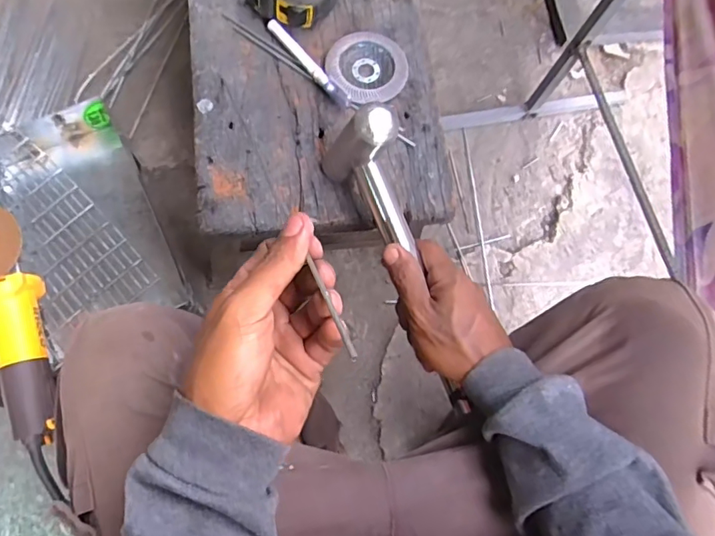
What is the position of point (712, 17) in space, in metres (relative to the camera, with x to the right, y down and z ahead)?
(0.543, -0.387, 0.833)

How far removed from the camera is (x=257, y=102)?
488 mm

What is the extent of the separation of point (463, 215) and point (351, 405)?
1.291ft

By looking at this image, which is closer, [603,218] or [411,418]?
[411,418]

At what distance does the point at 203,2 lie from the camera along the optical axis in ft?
1.675

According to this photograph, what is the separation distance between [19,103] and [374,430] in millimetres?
886

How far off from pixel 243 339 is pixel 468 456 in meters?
0.224

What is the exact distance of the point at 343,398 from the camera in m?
0.812

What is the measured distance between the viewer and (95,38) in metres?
0.930

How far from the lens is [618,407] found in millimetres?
383

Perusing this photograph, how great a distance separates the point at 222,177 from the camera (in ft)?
1.519

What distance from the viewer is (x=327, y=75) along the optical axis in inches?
19.45

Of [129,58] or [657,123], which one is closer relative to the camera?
[129,58]

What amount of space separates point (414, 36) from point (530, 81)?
0.552 m

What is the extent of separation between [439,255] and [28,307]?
0.497m

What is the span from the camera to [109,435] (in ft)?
1.095

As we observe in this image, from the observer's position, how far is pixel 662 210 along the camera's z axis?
0.969 meters

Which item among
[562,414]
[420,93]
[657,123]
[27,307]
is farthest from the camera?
[657,123]

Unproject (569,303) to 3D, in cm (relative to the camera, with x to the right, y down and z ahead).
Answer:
(17.6, 2.9, 44.0)

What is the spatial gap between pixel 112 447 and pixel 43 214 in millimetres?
473

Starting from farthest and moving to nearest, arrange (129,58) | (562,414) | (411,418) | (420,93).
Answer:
(129,58), (411,418), (420,93), (562,414)

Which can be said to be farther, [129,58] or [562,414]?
[129,58]

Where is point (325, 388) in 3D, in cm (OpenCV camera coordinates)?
(-5.4, 19.7, 81.1)
